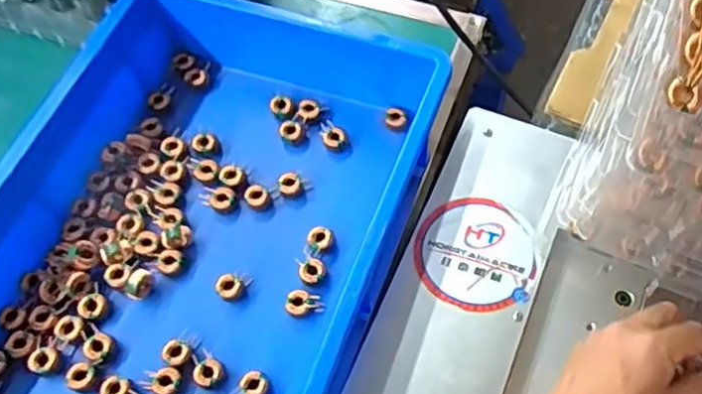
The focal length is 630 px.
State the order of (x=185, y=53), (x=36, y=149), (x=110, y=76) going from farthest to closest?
(x=185, y=53)
(x=110, y=76)
(x=36, y=149)

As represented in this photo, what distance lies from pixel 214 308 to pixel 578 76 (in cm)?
37.3

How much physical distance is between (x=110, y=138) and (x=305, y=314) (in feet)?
0.756

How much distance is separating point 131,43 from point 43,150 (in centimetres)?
12.4

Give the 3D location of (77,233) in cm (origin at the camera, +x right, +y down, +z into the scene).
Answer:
(-21.4, 3.3, 54.4)

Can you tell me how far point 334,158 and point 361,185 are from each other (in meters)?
0.036

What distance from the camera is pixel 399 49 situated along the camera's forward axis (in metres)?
0.550

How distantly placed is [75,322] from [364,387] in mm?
229

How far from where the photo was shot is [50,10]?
0.675m

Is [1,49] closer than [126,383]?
No

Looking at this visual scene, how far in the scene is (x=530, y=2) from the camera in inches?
74.74

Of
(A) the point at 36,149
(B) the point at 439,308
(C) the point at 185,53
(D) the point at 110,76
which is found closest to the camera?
(B) the point at 439,308

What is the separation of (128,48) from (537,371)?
0.433 meters

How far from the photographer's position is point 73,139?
54.9cm

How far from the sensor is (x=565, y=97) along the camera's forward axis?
557mm

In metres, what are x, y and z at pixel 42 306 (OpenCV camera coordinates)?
(-0.229, 0.086, 0.511)

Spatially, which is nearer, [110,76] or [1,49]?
[110,76]

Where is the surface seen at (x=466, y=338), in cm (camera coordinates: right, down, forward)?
(8.5, 10.3, 44.4)

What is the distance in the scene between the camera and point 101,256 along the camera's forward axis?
1.727 ft

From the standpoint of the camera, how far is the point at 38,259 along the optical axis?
0.534 meters

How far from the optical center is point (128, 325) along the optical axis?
1.670 ft

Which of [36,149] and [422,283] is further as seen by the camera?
[36,149]

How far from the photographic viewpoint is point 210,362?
479 millimetres
